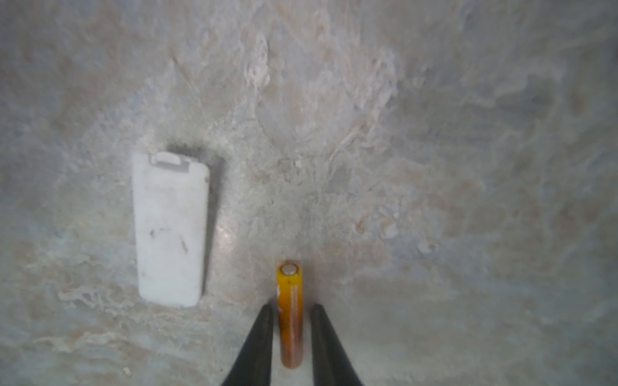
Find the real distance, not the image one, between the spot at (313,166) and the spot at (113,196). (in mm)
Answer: About 77 millimetres.
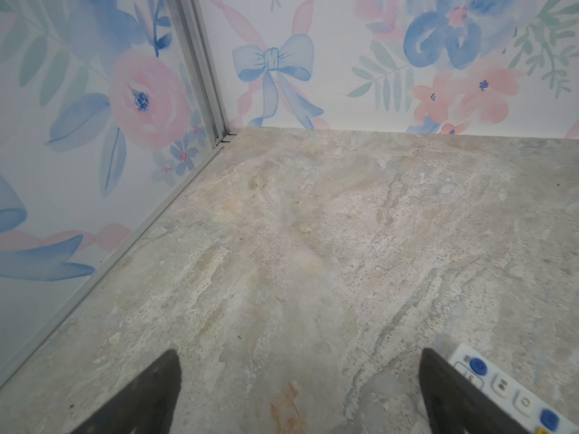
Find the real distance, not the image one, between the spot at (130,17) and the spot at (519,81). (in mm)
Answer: About 544 millimetres.
